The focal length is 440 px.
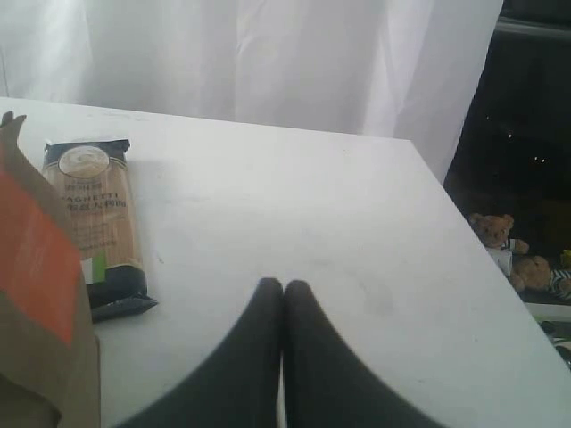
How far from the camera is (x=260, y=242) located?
0.450 m

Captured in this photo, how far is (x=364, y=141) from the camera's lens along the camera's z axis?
726 mm

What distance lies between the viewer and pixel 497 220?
1599 millimetres

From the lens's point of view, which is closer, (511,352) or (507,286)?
(511,352)

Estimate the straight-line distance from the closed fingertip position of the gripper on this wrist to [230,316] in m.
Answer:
0.252

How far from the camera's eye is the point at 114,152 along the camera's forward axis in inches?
20.72

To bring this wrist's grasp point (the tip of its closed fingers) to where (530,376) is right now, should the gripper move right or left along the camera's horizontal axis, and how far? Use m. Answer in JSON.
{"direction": "right", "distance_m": 0.190}

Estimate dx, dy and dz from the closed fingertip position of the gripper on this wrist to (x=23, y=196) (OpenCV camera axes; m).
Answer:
(-0.126, -0.031, 0.095)

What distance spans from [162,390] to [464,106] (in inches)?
27.40

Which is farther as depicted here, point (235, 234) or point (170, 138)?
point (170, 138)

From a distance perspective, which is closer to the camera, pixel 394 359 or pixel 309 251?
pixel 394 359

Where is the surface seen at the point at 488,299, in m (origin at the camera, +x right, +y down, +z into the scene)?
(0.191, 0.097, 0.417)

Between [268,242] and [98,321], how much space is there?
178mm

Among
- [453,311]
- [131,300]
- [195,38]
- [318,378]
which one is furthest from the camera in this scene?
[195,38]

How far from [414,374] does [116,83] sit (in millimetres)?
675

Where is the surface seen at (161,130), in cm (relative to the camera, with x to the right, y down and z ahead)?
(-18.7, -9.8, 66.5)

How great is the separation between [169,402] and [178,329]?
29.4 centimetres

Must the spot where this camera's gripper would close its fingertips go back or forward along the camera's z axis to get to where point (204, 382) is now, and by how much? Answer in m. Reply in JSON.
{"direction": "back", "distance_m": 0.050}

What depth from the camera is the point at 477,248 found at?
19.32 inches

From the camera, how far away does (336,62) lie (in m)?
0.767

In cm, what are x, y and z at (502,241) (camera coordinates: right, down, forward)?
(75.8, 15.8, 154.3)

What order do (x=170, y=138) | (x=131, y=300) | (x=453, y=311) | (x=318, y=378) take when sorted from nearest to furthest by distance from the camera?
(x=318, y=378) → (x=131, y=300) → (x=453, y=311) → (x=170, y=138)

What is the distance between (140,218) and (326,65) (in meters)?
0.454

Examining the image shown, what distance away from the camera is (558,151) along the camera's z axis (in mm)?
1644

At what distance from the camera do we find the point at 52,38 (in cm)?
74.4

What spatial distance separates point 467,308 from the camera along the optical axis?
401mm

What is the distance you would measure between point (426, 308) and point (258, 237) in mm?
175
